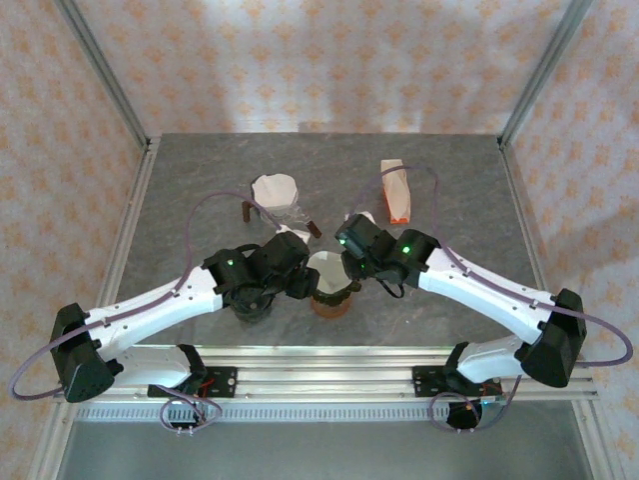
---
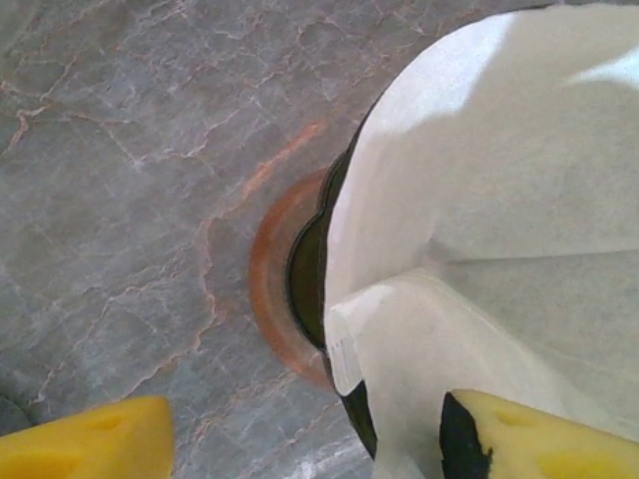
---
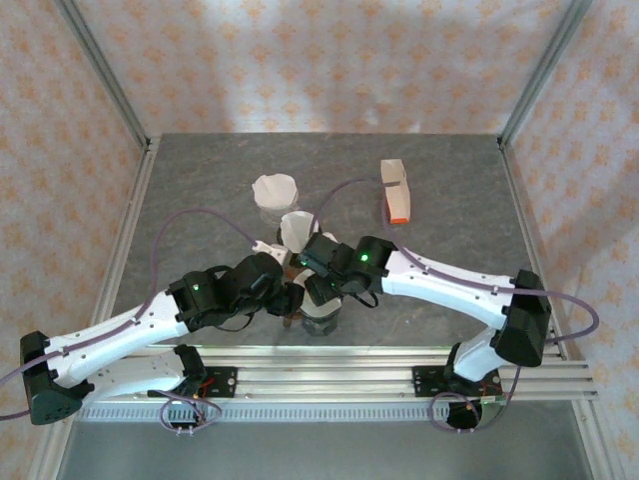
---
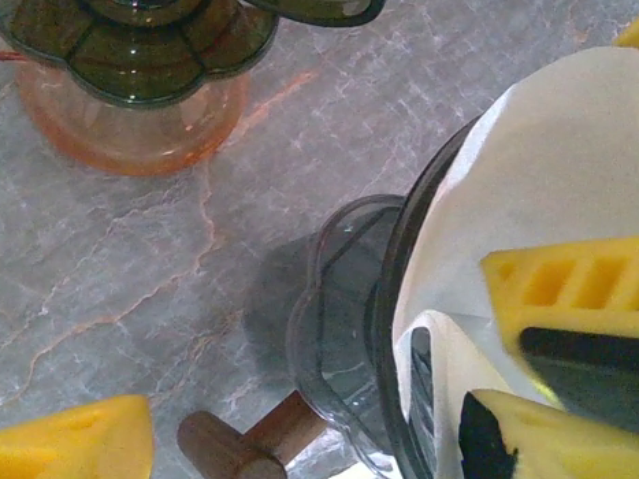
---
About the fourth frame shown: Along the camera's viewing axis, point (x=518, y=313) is 99 millimetres out.
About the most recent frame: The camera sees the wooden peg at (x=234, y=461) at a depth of 165 millimetres.
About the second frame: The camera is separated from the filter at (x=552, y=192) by 125 millimetres.
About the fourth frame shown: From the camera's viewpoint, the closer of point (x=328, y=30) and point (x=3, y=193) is point (x=3, y=193).
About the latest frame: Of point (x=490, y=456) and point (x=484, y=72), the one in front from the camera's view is point (x=490, y=456).
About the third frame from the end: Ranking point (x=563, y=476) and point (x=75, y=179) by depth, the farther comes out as point (x=75, y=179).
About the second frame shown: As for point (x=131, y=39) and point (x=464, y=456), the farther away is point (x=131, y=39).
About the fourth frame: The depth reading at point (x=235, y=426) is 249 millimetres.
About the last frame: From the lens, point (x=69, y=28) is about 160 millimetres away.
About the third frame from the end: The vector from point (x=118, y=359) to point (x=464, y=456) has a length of 187 millimetres.
